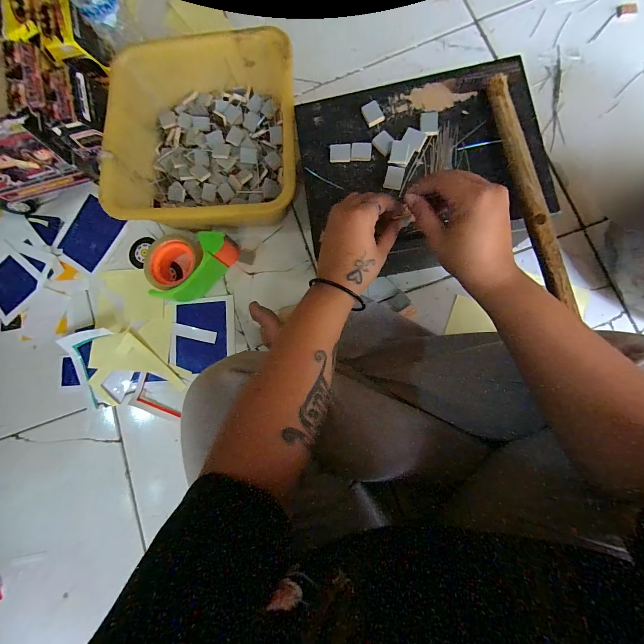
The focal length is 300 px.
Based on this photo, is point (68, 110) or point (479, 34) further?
point (479, 34)

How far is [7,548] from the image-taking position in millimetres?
488

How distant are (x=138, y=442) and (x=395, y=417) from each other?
0.428m

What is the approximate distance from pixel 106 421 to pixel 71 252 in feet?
1.065

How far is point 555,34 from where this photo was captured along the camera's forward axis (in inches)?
19.66

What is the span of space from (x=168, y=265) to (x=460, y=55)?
2.002 ft

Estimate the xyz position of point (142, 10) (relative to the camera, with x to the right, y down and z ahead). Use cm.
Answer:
(-34.6, -60.2, 58.5)

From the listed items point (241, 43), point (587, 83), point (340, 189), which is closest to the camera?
point (340, 189)

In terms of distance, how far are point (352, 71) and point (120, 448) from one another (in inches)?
30.22

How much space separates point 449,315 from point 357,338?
6.28 inches

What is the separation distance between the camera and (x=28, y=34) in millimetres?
434

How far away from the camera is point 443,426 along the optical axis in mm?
355

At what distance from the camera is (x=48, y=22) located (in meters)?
0.462

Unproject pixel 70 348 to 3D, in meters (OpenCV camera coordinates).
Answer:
(-0.440, 0.046, 0.529)

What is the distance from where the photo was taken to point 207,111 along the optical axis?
0.500 metres

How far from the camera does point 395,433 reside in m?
0.372

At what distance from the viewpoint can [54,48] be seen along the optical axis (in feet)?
1.532

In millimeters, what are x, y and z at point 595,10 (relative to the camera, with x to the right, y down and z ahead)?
(450, -512, 499)

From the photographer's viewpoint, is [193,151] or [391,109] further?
[193,151]

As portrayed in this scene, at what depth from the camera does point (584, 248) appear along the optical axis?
17.74 inches

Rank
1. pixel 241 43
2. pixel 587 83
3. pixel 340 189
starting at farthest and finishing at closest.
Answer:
pixel 587 83, pixel 241 43, pixel 340 189

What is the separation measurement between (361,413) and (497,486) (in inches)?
6.21

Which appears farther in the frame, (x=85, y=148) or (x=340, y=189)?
(x=85, y=148)
